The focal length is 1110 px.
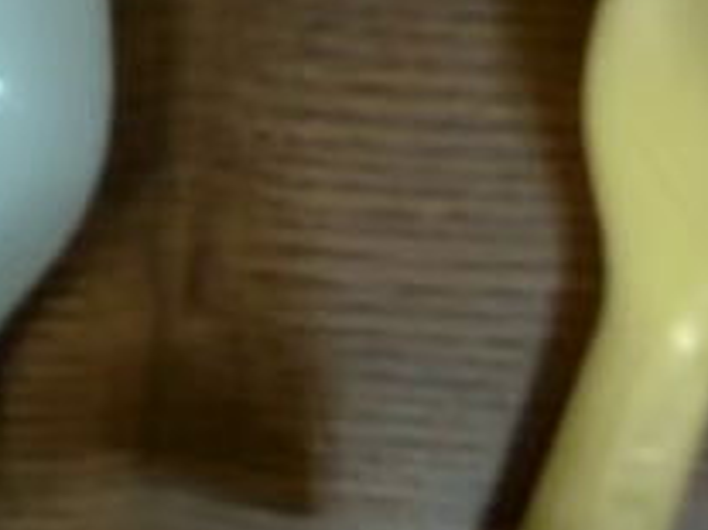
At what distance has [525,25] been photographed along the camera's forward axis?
9.8 centimetres

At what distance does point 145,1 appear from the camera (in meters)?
0.09

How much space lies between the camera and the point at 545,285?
4.24 inches

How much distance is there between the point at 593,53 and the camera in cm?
9.6

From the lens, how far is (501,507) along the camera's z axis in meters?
0.12

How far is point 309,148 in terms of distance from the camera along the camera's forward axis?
0.10 metres

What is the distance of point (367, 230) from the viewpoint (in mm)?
102

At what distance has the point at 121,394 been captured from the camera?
101 mm

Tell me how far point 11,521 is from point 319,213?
4.1cm

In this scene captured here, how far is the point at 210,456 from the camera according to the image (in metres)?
0.11

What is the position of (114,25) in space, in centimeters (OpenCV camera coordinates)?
(-2.0, -2.0, 9.0)

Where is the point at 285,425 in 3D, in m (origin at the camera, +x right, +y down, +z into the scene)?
(-0.007, 0.015, 0.106)

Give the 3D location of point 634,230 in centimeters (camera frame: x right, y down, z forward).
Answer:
(2.2, -0.3, 10.0)

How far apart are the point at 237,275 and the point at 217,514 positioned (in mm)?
25

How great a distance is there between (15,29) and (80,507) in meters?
0.05
